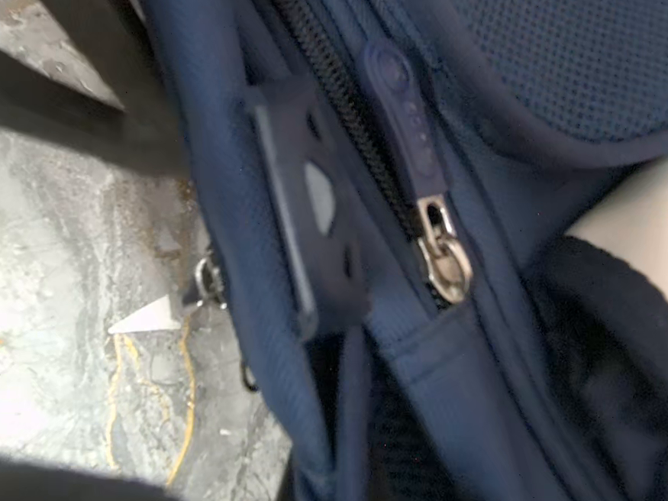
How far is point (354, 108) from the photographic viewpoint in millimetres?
91

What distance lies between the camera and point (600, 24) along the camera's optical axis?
98 millimetres

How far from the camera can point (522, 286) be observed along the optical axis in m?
0.10

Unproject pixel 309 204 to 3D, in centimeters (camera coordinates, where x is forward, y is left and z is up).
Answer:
(7.1, 0.4, 0.6)

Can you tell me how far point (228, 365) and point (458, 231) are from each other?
9.0cm

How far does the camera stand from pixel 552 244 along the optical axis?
0.345ft

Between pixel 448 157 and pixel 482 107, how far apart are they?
11mm

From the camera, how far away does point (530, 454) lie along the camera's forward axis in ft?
0.32

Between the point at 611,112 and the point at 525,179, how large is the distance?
0.02 metres

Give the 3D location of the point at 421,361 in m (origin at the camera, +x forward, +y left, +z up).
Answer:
(0.088, -0.014, -0.016)

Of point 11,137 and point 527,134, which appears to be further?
point 11,137

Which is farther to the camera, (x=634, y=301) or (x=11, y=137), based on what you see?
(x=11, y=137)

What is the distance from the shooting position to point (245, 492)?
6.19 inches

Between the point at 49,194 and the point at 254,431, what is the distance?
0.09m

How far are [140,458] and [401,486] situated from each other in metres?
0.09

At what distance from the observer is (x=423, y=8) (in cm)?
8.8

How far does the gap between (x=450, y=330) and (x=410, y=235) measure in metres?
0.02

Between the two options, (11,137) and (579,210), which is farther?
(11,137)

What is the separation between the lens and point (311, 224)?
71 mm

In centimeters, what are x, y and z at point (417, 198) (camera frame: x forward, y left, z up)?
(8.9, -1.4, 0.9)

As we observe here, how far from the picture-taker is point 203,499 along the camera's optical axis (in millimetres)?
156
